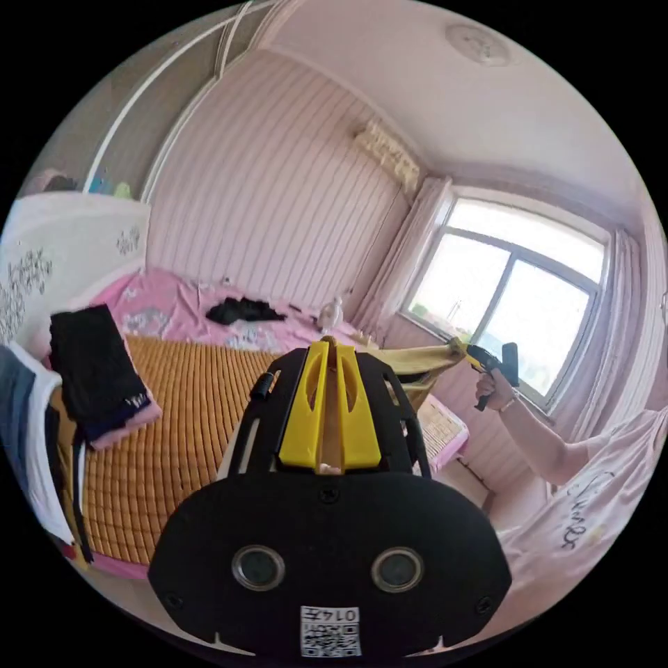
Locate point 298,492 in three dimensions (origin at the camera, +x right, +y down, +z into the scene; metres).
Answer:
(-0.011, 0.044, 0.046)

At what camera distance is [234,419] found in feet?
2.31

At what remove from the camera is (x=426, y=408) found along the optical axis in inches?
60.01

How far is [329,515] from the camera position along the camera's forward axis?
0.04 m

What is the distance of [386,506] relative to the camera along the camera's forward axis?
4.3cm

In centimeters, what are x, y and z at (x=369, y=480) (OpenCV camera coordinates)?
(1.0, 4.2, 5.0)

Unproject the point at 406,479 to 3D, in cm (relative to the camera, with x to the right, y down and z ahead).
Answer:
(2.1, 4.2, 4.9)

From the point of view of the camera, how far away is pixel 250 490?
1.78 inches

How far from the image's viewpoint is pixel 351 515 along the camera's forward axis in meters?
0.04

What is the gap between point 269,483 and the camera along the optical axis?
48 mm

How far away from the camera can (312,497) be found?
0.04 metres

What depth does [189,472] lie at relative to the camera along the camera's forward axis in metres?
0.42
